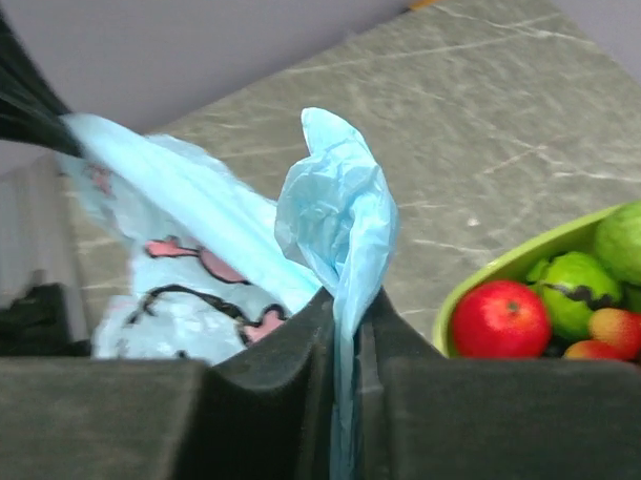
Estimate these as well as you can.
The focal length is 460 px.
depth to the red apple seen at <501, 328> - 351 millimeters
the red apple seen at <501, 328> sideways correction - right: 106 millimeters
